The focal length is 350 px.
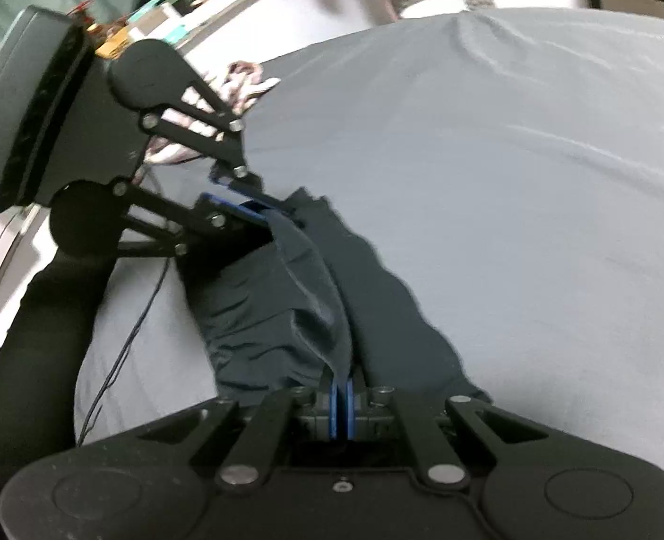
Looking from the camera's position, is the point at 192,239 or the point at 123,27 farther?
the point at 123,27

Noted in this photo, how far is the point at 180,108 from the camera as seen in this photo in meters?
0.170

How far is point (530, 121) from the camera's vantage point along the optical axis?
7.44 inches

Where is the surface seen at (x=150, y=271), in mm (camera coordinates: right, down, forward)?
(-189, -1, 333)

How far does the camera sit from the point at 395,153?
234mm

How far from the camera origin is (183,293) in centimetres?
27.6

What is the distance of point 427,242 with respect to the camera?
7.15 inches

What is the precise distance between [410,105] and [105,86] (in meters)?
0.219

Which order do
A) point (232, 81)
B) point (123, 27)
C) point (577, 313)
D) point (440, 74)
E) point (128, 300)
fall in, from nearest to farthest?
point (577, 313) → point (440, 74) → point (128, 300) → point (232, 81) → point (123, 27)

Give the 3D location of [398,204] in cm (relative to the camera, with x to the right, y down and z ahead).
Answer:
(4.0, -4.0, 20.8)

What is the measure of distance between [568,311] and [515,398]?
44mm

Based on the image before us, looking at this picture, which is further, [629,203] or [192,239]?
[192,239]

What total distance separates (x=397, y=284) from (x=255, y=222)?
0.341 feet

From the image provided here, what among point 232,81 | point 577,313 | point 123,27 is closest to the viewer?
point 577,313

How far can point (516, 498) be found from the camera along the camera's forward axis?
0.142 ft

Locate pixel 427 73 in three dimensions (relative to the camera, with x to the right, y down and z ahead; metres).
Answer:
(0.085, -0.179, 0.275)

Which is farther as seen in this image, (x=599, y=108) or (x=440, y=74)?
(x=440, y=74)

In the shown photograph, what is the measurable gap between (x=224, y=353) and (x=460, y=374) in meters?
0.131

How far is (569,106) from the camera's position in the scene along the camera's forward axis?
17.9 cm

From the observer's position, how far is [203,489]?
0.049 meters

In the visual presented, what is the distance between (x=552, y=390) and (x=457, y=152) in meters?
0.154

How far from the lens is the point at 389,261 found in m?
0.187

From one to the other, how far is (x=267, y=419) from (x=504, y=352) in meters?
0.104
